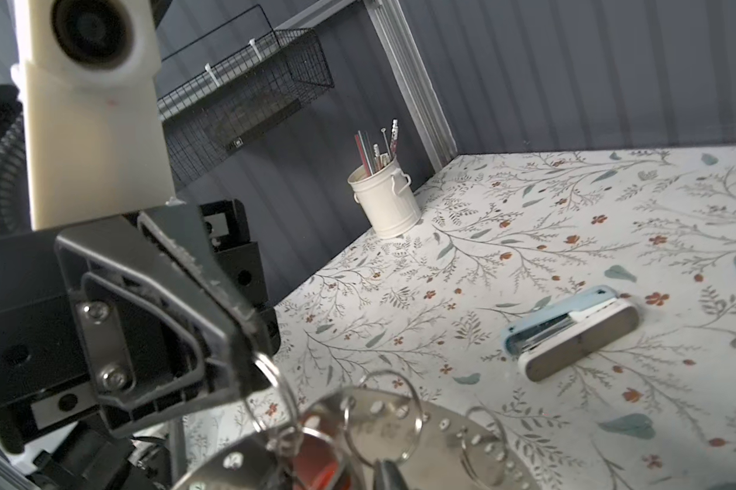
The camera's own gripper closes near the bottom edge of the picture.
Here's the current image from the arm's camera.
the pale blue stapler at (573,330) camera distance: 33.2 cm
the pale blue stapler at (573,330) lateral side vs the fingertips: right
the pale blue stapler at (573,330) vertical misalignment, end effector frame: down: 11.4 cm
